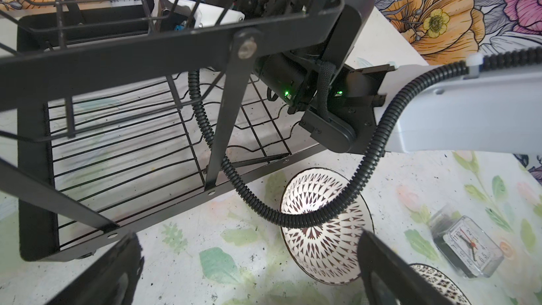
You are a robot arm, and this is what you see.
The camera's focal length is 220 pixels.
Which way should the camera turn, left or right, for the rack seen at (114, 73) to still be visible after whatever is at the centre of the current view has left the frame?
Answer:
left
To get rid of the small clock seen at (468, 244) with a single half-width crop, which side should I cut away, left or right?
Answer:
right
